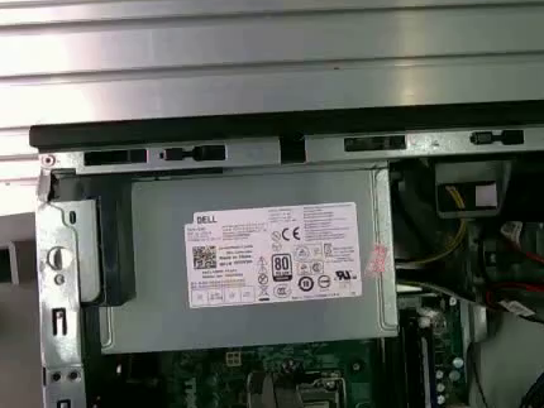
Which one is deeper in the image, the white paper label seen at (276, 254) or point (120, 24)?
point (120, 24)

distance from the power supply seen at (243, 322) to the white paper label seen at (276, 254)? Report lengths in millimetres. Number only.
34

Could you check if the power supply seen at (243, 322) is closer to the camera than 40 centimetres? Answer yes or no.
Yes

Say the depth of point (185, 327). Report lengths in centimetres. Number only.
22.2

